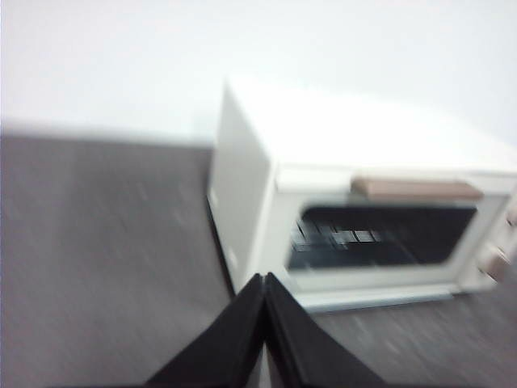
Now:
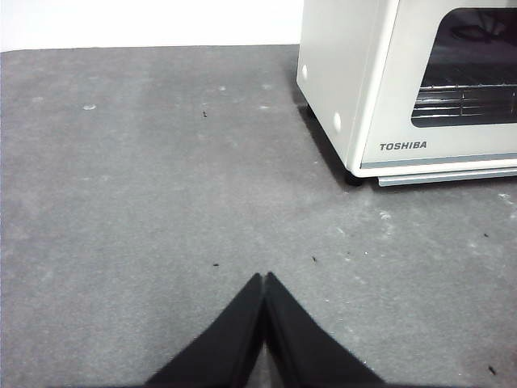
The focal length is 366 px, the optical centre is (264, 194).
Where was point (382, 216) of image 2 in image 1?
hidden
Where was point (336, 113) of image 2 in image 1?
[233, 253]
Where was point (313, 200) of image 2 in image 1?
[210, 323]
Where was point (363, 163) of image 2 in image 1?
hidden
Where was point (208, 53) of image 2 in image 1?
[133, 150]
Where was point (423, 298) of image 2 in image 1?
out of view
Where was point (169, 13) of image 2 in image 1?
[99, 112]
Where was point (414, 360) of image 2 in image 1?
out of view
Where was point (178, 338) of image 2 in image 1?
out of view
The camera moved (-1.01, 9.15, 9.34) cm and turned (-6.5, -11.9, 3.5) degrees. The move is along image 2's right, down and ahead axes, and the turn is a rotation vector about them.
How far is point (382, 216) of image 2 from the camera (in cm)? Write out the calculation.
Match in image 1: hidden, so can't triangulate
Depth by eye: about 31.7 cm
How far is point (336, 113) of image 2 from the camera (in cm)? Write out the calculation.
Match in image 1: (233, 253)
Lens distortion: small
With the camera's turn undone = (233, 253) rotated by (6.5, 11.9, -3.5) degrees = (312, 210)
Parallax in y = 210 - 113 = 97 px
Pixels from centre = 210 - 194 = 16 px
Depth = (focal length * move down - pixels from centre * move ahead) / parallax = (366 * 9.15 - 16 * 9.34) / 97 = (3348.9 - 149.44) / 97 = 3199.46 / 97 = 33.0 cm
